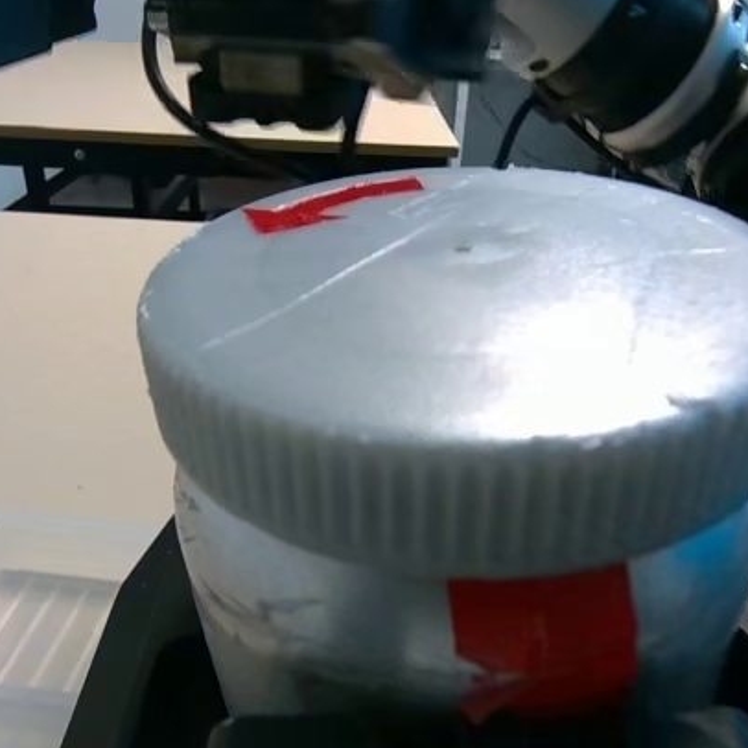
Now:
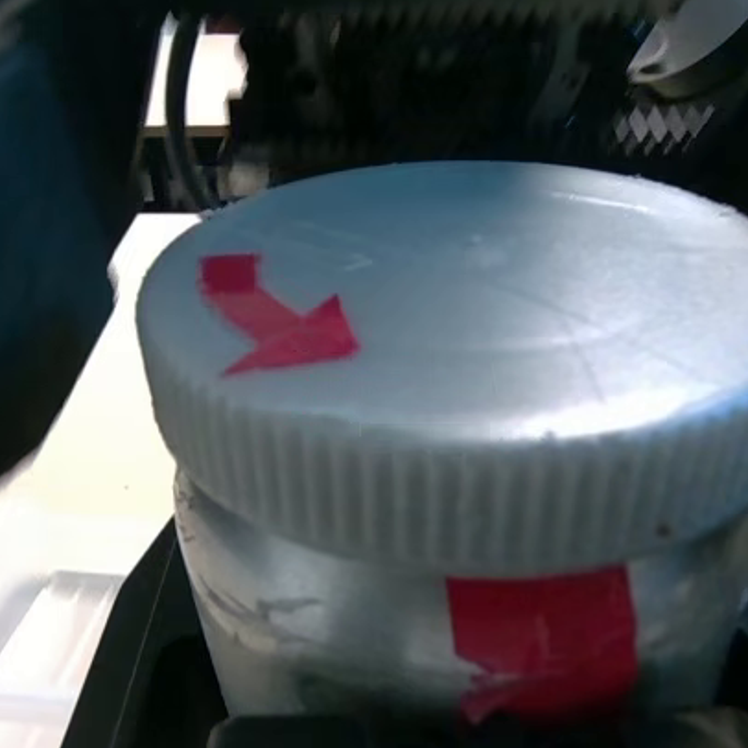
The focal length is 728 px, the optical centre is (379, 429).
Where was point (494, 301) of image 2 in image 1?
moved
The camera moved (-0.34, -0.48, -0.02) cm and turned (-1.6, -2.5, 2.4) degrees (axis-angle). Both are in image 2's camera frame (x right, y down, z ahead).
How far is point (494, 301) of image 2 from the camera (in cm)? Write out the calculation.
In image 1: it moved, so can't triangulate
Depth: about 6.2 cm
